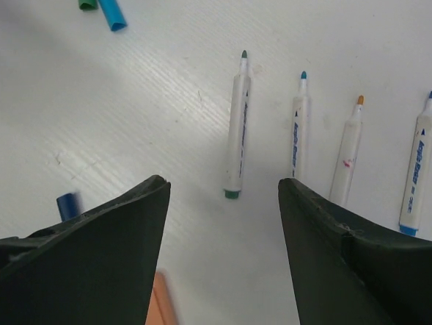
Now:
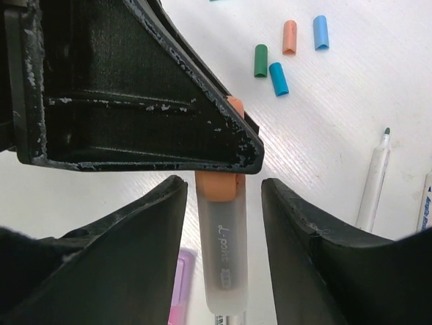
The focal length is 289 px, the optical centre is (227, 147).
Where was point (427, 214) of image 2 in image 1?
[296, 142]
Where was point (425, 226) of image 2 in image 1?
[295, 155]
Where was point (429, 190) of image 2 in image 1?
[296, 114]
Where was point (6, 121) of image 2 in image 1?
moved
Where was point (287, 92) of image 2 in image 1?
[124, 24]
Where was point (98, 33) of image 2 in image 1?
out of view
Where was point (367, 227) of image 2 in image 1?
[237, 169]
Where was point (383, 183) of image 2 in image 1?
[249, 116]
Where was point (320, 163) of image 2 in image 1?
[176, 105]
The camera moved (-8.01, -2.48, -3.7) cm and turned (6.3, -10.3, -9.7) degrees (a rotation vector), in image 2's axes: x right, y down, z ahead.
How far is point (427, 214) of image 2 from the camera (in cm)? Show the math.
Same point in image 1: (296, 142)
Lens distortion: small
Corrected for the turn = (296, 142) rotated by (-6.3, 10.3, 9.7) degrees = (352, 192)
Parallax in x = 352 - 427 = -75 px
Pixels from centre = 352 - 227 = 125 px
Depth = (focal length * move right - pixels from centre * move ahead) / parallax = (289 * (-8.01) - 125 * (-3.7)) / (-75) = (-2314.89 - (-462.5)) / (-75) = -1852.39 / (-75) = 24.7 cm
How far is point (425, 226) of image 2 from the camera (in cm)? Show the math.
Same point in image 1: (295, 155)
Lens distortion: small
Corrected for the turn = (295, 155) rotated by (-6.3, 10.3, 9.7) degrees = (349, 205)
Parallax in x = 349 - 425 = -76 px
Pixels from centre = 349 - 227 = 122 px
Depth = (focal length * move right - pixels from centre * move ahead) / parallax = (289 * (-8.01) - 122 * (-3.7)) / (-76) = (-2314.89 - (-451.4)) / (-76) = -1863.49 / (-76) = 24.5 cm
